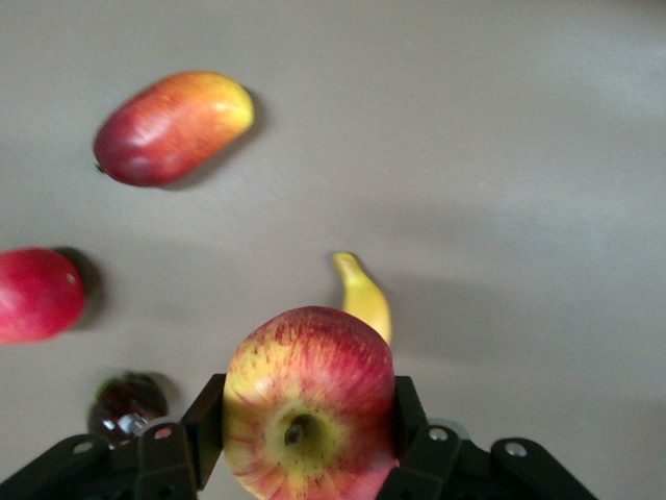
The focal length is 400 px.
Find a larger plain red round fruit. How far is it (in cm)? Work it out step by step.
Position in the image: (36, 294)
Opposite edges: (42, 248), (42, 340)
Size in the image = 340 − 248 = 92 px
Real size ≈ 7.0 cm
Distance from the camera = focal length × real size ÷ size in the image = 400 × 7.0 ÷ 92 = 30.4 cm
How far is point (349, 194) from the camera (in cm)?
33.9
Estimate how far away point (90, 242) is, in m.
0.343
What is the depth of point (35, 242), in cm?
34.2
